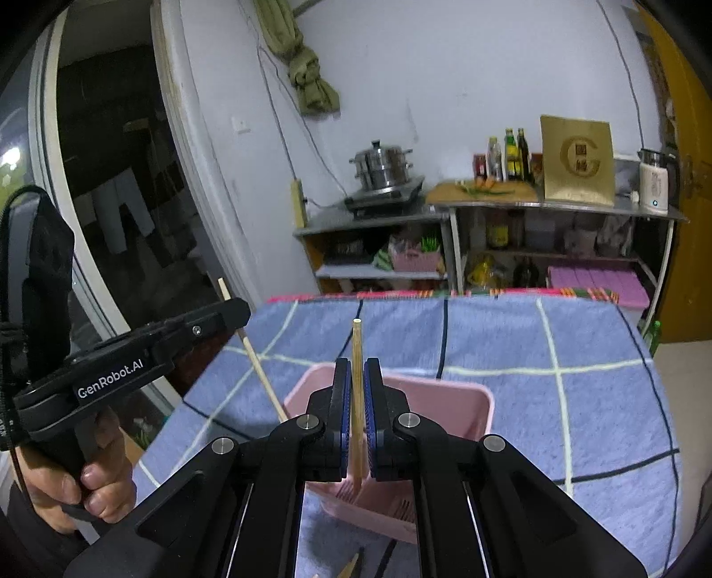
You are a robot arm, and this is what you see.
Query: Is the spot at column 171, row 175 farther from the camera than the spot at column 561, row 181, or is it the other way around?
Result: the spot at column 171, row 175
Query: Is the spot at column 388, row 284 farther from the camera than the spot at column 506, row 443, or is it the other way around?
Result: the spot at column 388, row 284
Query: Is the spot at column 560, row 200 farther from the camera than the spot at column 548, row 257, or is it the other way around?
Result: the spot at column 548, row 257
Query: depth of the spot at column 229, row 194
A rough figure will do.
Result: approximately 0.98 m
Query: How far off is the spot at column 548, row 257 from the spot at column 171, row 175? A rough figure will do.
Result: approximately 3.29 m
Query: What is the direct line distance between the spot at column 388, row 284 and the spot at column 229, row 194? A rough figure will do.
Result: approximately 0.91 m
